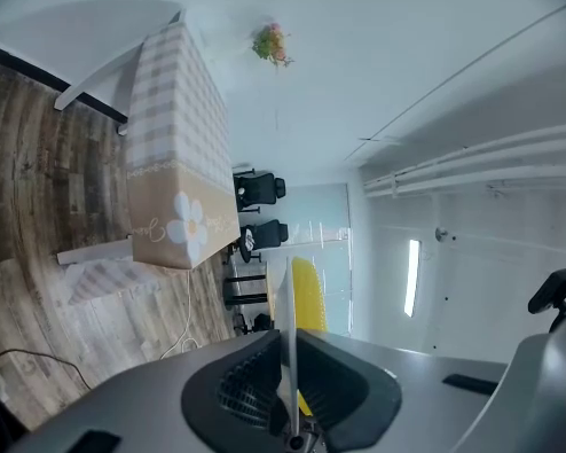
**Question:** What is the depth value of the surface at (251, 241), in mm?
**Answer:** Approximately 2766 millimeters.

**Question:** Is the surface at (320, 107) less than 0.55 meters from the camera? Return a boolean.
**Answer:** false

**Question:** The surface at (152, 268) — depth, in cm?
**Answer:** Roughly 38.0 centimeters.

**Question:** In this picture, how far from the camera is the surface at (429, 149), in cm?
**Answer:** 209.8 centimeters from the camera.

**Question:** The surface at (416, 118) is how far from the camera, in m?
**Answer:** Around 1.306 meters.

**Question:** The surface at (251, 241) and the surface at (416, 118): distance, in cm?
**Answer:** Straight line: 264.9 centimeters.

